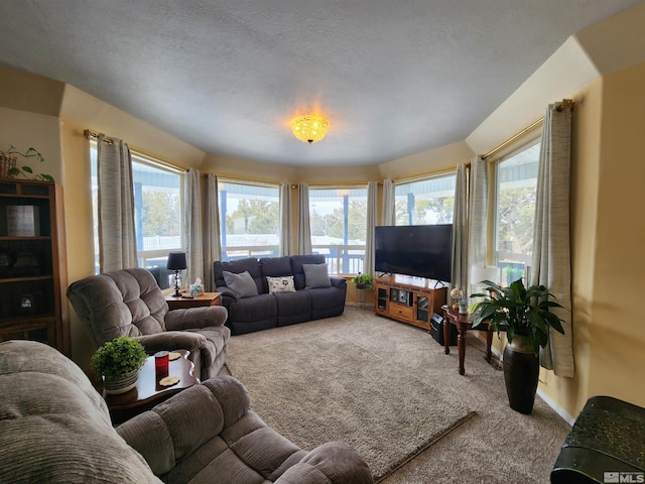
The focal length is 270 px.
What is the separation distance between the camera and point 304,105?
2.61 metres

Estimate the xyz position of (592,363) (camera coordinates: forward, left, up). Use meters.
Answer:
(1.86, -1.86, -0.84)

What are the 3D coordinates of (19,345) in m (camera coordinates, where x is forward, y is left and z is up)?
(0.92, 1.03, -0.35)

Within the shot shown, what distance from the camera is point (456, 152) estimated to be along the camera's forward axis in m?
3.79

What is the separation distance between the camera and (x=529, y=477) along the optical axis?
61.2 inches

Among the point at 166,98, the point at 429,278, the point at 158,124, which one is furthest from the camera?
the point at 429,278

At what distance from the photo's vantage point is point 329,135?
3.47m

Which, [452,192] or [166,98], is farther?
[452,192]

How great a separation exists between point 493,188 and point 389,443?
3.15 m

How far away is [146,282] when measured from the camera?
268 centimetres

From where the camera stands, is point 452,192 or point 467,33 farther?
point 452,192

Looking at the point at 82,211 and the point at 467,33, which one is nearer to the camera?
the point at 467,33

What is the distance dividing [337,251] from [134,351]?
13.6 feet

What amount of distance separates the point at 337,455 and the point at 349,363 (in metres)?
1.98

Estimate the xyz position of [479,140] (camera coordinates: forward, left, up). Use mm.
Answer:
(3309, -1927, 1246)

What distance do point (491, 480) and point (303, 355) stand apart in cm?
194

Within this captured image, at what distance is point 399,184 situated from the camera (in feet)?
15.9

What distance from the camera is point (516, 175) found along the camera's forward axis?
9.95 ft

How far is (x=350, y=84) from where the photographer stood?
222 centimetres

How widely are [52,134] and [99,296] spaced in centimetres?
157

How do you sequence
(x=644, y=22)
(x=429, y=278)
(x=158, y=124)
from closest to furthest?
(x=644, y=22) → (x=158, y=124) → (x=429, y=278)

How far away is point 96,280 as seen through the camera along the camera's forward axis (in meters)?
2.15

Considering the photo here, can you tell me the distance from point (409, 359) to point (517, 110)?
2.72 meters
